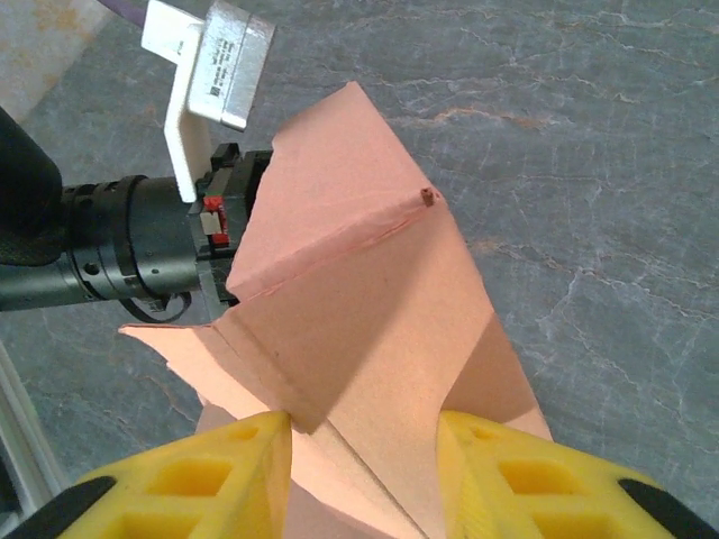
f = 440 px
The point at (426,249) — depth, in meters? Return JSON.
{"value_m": 0.082}

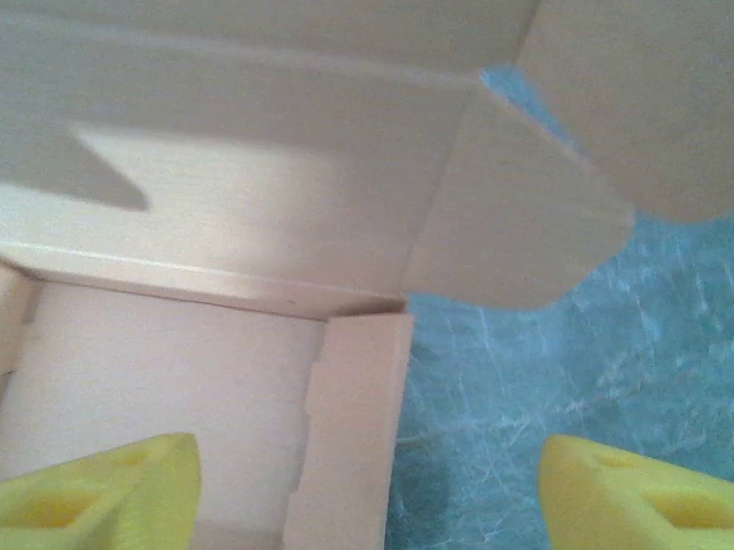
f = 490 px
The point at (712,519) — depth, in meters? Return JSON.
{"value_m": 0.069}

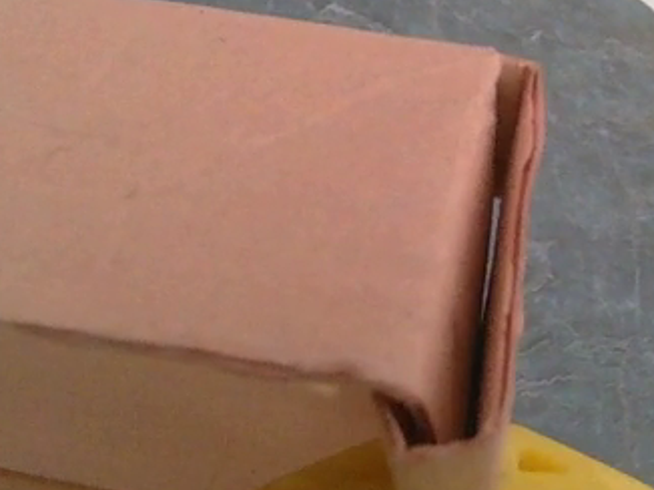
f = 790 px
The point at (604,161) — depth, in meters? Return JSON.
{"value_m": 0.402}

